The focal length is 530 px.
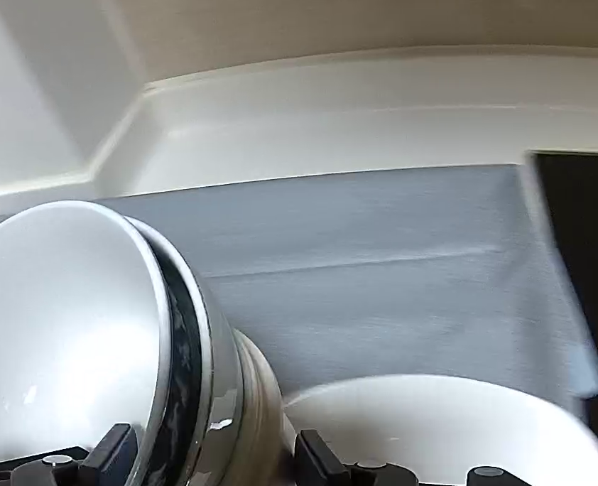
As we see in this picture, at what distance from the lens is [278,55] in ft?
1.644

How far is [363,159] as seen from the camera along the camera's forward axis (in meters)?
0.453

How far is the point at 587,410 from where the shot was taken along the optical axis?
0.256 meters

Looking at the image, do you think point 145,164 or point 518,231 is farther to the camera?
point 145,164

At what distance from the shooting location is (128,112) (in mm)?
512

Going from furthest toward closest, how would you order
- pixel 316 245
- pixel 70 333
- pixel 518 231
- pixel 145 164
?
pixel 145 164 > pixel 316 245 > pixel 518 231 > pixel 70 333

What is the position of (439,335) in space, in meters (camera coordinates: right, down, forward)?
(0.086, 0.054, 0.313)

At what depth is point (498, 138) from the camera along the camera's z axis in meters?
0.440

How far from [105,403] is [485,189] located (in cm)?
32.5

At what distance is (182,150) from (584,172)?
38.2 cm

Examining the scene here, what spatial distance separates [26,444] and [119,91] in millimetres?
422

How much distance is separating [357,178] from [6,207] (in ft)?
1.125

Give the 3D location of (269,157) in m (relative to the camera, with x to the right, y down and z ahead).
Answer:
(-0.026, -0.079, 0.487)

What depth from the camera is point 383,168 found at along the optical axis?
0.437 metres

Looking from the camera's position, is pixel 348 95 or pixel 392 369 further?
pixel 348 95

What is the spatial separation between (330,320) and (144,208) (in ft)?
0.636

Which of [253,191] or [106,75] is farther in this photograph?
[106,75]

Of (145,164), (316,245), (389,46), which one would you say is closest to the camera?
(316,245)

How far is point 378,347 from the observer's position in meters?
0.318

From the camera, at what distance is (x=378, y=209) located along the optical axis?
397mm

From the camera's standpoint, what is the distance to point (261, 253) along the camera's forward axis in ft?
1.282

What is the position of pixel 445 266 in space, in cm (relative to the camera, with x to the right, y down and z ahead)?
(9.9, 1.3, 34.9)

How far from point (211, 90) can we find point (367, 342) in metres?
0.324
